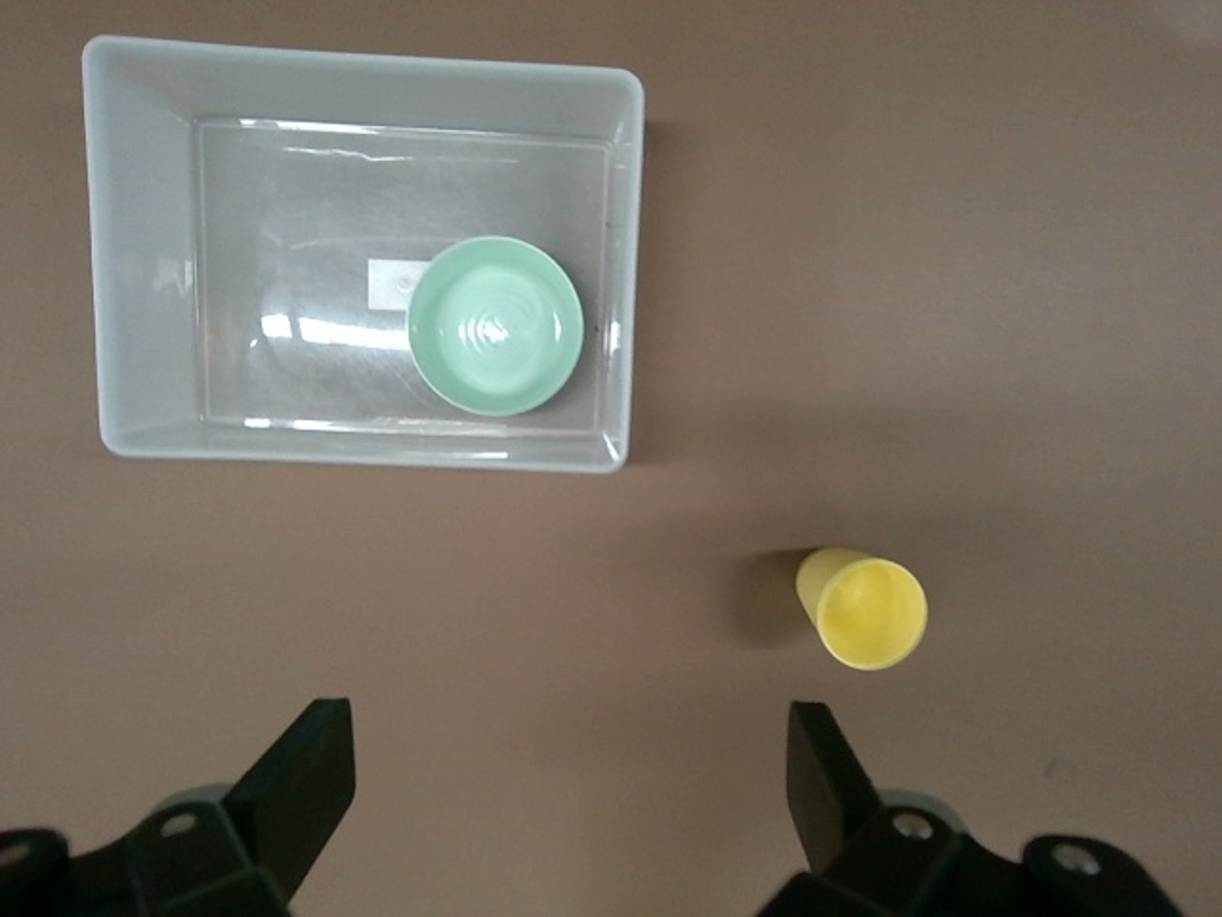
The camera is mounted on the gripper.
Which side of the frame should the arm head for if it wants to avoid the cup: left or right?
left

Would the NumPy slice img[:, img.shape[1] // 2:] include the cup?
yes

